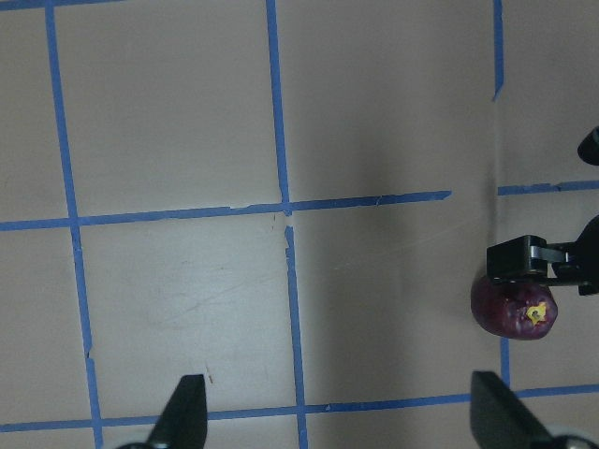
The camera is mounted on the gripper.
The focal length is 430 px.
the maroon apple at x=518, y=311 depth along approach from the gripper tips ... 10 inches
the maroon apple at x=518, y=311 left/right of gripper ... right
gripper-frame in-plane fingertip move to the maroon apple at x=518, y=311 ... right 8 inches and down 2 inches
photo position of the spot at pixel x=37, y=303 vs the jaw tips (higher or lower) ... higher
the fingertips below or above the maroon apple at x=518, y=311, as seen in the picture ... below
